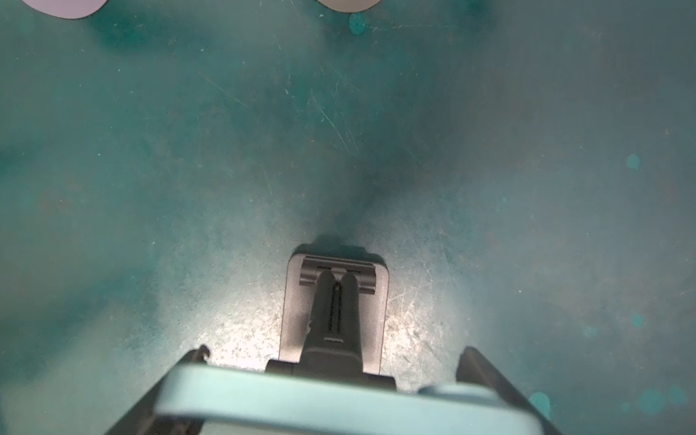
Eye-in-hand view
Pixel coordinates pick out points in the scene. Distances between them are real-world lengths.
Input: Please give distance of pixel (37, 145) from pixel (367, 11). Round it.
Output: Going straight from pixel (37, 145) to pixel (367, 11) covers 26 cm.
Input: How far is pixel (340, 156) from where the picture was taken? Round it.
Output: The distance between the camera and pixel (340, 156) comes out to 22 cm.
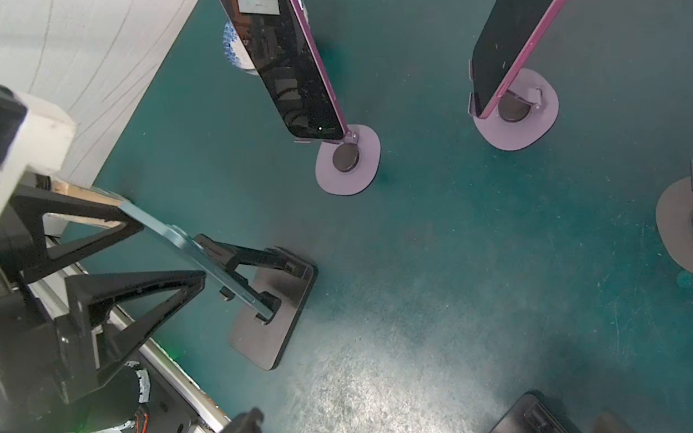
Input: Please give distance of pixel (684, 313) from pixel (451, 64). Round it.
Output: Going straight from pixel (684, 313) to pixel (451, 64) covers 33 cm.
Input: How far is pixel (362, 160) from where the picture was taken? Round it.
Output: The distance between the camera and pixel (362, 160) comes out to 44 cm.
